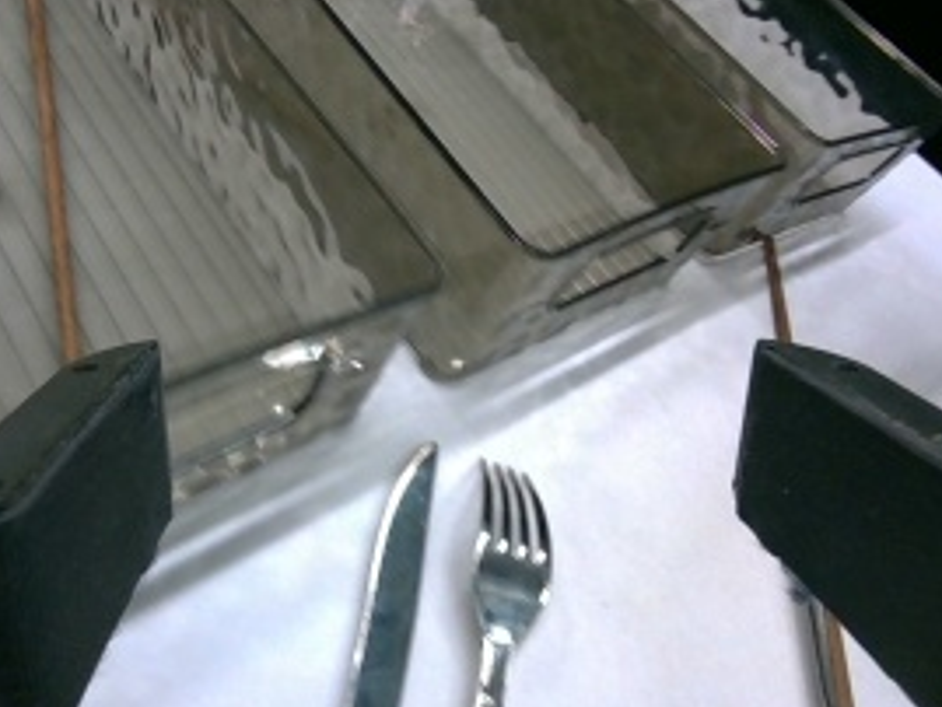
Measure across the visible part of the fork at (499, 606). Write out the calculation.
Physical span ≈ 1.9 cm
Opposite edges: (478, 605), (538, 610)
Apparent span = √((538 − 478)² + (610 − 605)²) = 60 px
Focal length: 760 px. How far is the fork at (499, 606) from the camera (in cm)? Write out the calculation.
Depth = focal length × physical span ÷ apparent span = 760 × 1.9 ÷ 60 = 24.1 cm
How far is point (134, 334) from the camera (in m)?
0.248
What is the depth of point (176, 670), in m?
0.197
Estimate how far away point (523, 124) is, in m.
0.390
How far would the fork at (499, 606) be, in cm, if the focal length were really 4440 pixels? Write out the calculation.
Depth = focal length × physical span ÷ apparent span = 4440 × 1.9 ÷ 60 = 140.6 cm
